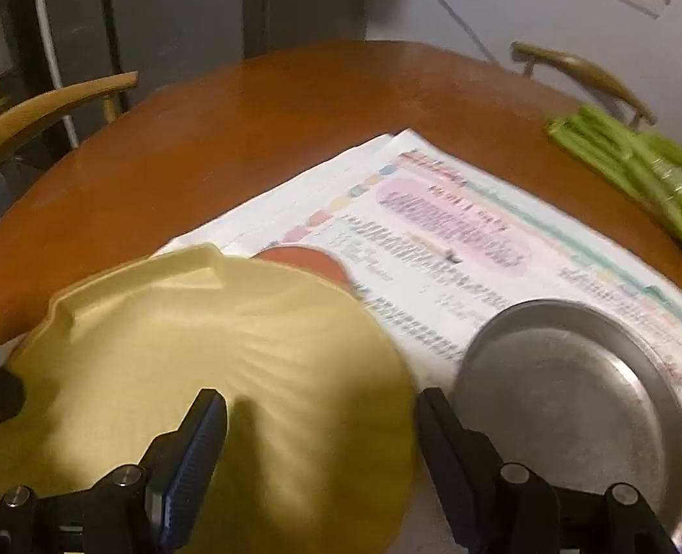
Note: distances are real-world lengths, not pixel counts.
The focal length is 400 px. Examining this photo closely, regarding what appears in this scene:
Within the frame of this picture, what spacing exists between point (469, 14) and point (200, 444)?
136.9 centimetres

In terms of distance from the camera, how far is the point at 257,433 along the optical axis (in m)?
0.123

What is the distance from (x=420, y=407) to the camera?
0.353 feet

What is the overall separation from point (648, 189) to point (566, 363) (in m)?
0.246

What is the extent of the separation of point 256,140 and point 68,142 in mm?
1538

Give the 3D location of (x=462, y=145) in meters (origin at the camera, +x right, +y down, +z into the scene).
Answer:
(0.108, -0.117, 0.326)

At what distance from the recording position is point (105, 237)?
0.697 feet

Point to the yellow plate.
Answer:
[225, 391]

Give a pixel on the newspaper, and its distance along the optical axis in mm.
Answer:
(458, 230), 243 mm

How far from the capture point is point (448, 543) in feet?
0.391

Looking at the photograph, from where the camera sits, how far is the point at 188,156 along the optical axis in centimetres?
27.7

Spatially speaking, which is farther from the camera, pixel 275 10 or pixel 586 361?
pixel 275 10

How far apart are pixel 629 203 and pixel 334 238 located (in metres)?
0.301

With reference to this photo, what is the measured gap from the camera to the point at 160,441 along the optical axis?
0.085 metres

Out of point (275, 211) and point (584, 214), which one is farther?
point (584, 214)

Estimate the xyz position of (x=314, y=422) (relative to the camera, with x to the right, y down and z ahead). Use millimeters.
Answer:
(-9, 48, 123)

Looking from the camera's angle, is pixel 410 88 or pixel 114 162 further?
pixel 410 88

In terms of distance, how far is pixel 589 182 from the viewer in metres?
0.318

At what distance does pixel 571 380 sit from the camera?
0.173 metres
